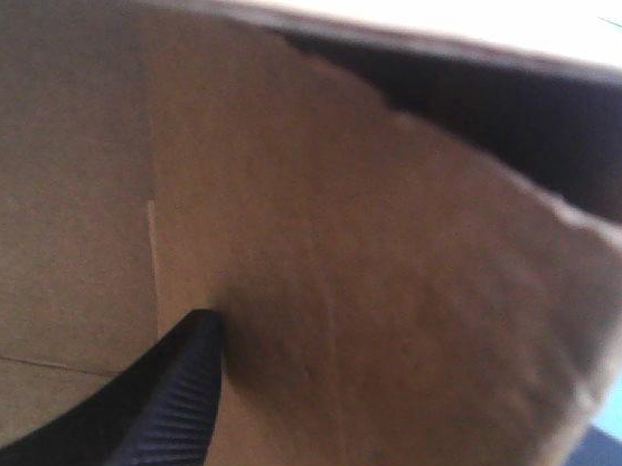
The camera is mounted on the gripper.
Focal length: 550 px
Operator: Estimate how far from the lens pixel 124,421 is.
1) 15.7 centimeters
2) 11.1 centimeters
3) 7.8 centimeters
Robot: 3
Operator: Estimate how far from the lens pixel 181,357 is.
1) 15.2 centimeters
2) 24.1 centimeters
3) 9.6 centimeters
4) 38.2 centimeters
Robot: 3
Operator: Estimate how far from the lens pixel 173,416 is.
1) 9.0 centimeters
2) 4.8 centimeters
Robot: 1
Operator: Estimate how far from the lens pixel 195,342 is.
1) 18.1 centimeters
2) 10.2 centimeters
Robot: 2
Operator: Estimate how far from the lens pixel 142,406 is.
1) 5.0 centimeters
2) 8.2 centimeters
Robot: 2
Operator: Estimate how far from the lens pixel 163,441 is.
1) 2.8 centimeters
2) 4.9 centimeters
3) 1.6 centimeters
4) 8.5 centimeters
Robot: 4
